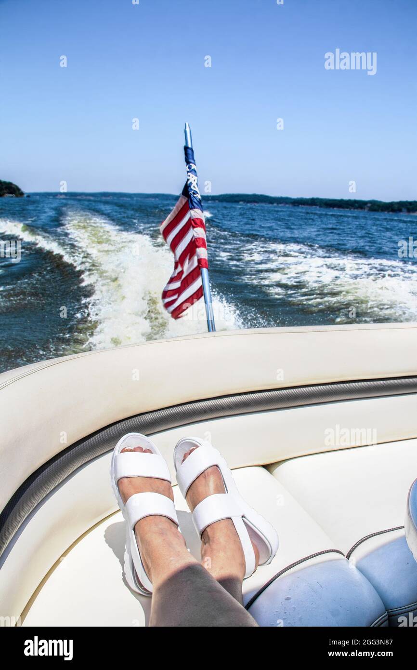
A string stretched from the american flag at pixel <186, 245> to the white sandal at pixel <140, 500> would measure one hundred five centimetres.
The distance of the spot at pixel <344, 356> from the flagpole at pixel <202, 270> is about sixty-six centimetres.
Comparing how far the white sandal at pixel <140, 500> and the american flag are from the camera, the nearer is the white sandal.
Comparing the spot at pixel <344, 356> and the flagpole, the more distant object is the flagpole.
In this image, the depth of the spot at pixel <266, 564> is roughly seventy-seven centimetres.
The camera sees the spot at pixel <111, 406> at a depth of eighty-seven centimetres.
